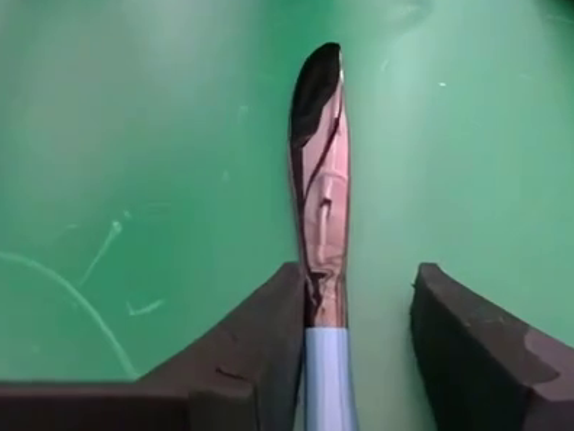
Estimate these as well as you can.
[request] Which object lies further away from the lens, pixel 300,131 or pixel 315,314?
[reply] pixel 300,131
[request] Identify whichever of pixel 442,314 and pixel 345,187 lies farther from the camera.
[reply] pixel 345,187
[request] Need depth of the knife at 321,161 from the camera.
[reply] approximately 11.3 cm
[request] Which sits in front relative to the camera, pixel 255,308 or pixel 335,86?
[reply] pixel 255,308
[request] What's the depth to pixel 302,144?
[reply] approximately 11.7 cm
